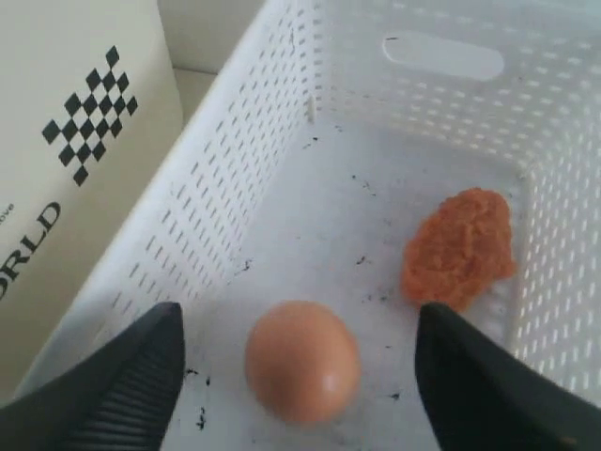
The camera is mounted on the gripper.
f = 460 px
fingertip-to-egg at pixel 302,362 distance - 35 millimetres.
